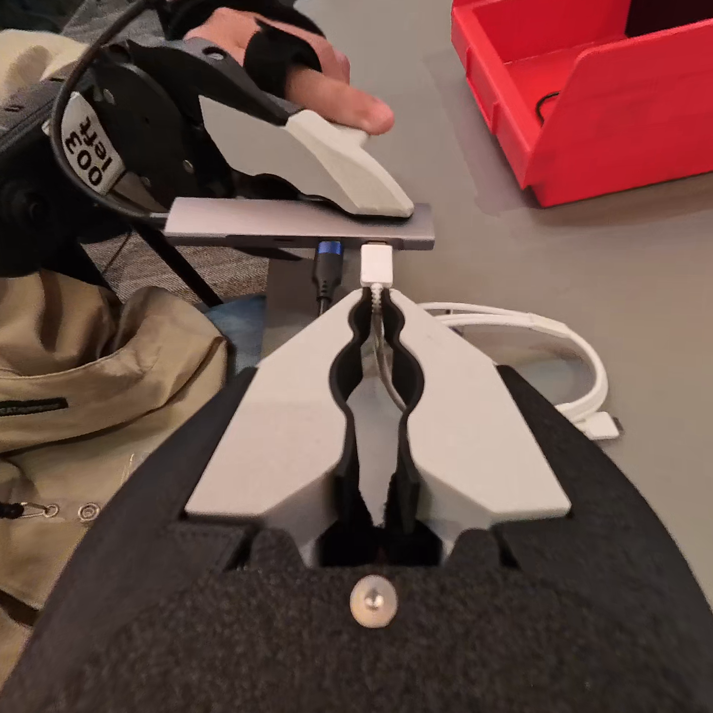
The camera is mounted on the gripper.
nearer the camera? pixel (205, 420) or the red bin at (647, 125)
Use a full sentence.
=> Between pixel (205, 420) and the red bin at (647, 125), the lens is nearest to pixel (205, 420).
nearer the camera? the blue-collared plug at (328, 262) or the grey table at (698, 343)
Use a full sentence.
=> Between the blue-collared plug at (328, 262) and the grey table at (698, 343), the lens is nearest to the blue-collared plug.
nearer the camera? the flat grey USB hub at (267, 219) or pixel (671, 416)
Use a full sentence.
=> Between the flat grey USB hub at (267, 219) and pixel (671, 416), the lens is nearest to the flat grey USB hub at (267, 219).
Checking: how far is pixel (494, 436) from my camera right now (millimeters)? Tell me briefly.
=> Looking through the camera, pixel (494, 436) is about 76 mm away.
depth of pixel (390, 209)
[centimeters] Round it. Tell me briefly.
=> Pixel (390, 209) has a depth from the camera of 15 cm.
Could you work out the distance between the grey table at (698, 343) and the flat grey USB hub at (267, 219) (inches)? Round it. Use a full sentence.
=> A string stretched from the grey table at (698, 343) to the flat grey USB hub at (267, 219) would measure 9 in.
